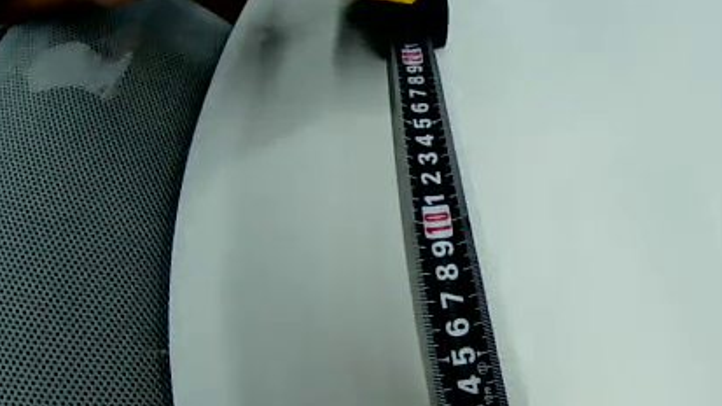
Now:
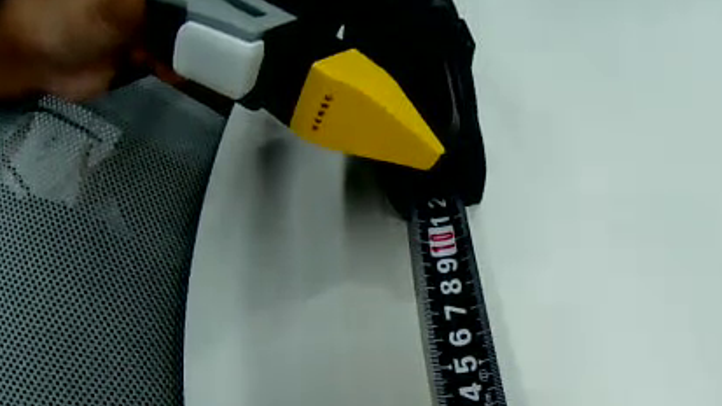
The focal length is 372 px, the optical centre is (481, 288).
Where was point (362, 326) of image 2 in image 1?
[342, 130]
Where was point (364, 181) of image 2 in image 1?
[353, 42]
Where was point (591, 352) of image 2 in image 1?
[533, 137]
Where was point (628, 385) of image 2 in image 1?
[566, 163]
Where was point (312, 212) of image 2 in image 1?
[308, 66]
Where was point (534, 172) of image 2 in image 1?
[490, 29]
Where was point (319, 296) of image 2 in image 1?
[308, 117]
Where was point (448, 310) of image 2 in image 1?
[412, 96]
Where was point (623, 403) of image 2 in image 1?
[562, 176]
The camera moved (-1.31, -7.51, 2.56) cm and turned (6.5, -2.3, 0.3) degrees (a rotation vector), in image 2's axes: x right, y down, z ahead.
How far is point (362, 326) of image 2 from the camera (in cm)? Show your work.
Same point in image 1: (342, 130)
Lens distortion: too large to triangulate
Depth by eye ≈ 15.0 cm
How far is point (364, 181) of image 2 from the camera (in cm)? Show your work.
Same point in image 1: (353, 42)
Lens distortion: too large to triangulate
Depth by eye ≈ 17.6 cm
